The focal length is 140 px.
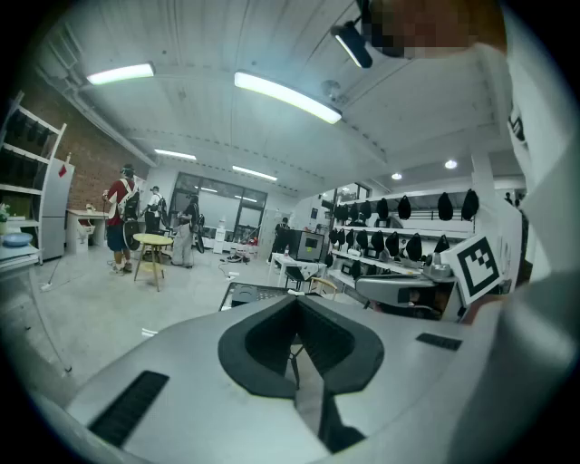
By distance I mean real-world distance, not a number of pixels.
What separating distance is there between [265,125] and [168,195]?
4148 millimetres

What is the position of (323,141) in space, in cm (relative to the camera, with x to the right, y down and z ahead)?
(55.3, -156.7, 217.5)

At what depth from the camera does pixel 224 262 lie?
11.336 ft

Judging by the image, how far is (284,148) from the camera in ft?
8.634

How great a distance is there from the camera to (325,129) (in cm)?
185.3

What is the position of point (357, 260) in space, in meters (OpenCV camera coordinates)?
(0.869, 0.423, 1.722)

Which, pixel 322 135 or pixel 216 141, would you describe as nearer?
pixel 322 135

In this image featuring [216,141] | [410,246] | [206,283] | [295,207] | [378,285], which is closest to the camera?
[378,285]

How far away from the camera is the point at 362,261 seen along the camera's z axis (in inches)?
66.37

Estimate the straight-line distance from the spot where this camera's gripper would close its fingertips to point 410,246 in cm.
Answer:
154.9

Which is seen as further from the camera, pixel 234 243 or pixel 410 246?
pixel 234 243

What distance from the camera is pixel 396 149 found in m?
1.770

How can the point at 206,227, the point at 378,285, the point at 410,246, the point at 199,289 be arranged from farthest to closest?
the point at 206,227, the point at 199,289, the point at 410,246, the point at 378,285

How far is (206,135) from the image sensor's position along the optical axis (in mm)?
2319

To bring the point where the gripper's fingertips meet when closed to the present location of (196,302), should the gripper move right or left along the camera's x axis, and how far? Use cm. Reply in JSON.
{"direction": "left", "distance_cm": 132.4}

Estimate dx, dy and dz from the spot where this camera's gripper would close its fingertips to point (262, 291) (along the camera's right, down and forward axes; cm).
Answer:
(-26.6, 47.1, 97.0)

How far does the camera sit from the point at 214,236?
15.008 ft

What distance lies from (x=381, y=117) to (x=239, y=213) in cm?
485.7

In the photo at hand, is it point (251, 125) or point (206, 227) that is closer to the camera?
point (251, 125)

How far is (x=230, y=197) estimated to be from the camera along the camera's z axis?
4.737m

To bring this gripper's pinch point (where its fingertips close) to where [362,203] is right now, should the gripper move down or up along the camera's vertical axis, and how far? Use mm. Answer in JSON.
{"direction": "up", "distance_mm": 433}

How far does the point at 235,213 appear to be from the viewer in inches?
190.73

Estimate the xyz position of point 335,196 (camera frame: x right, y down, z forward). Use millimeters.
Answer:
(2069, -1605, 6370)

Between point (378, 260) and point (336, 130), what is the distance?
190.9cm

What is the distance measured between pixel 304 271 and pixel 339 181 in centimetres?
267.3

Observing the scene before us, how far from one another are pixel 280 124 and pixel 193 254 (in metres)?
3.899

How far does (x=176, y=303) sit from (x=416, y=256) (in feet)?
9.354
